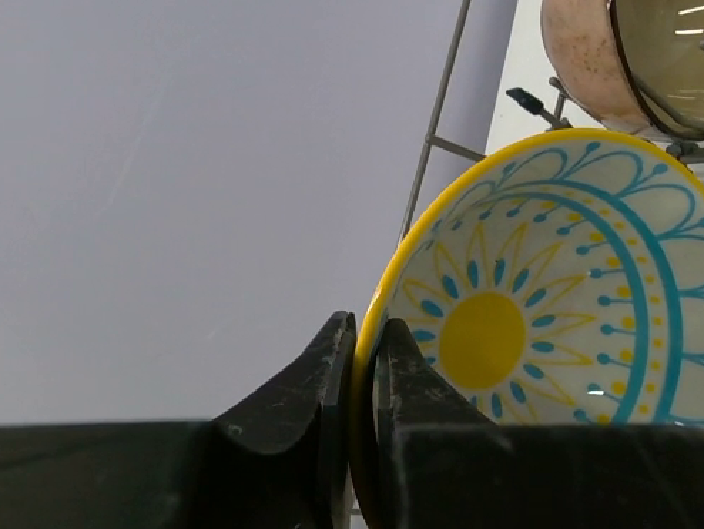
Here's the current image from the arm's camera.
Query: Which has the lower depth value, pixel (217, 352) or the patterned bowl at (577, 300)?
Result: The patterned bowl at (577, 300) is in front.
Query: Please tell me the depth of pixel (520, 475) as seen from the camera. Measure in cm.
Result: Close to 3.1 centimeters.
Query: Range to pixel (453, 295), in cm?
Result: Somewhere near 16.9 centimeters.
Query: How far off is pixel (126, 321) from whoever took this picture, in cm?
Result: Maybe 47.9 centimeters.
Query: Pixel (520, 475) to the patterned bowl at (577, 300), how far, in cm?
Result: My estimate is 15.9 centimeters.
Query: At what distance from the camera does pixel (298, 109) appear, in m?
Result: About 0.514 meters.
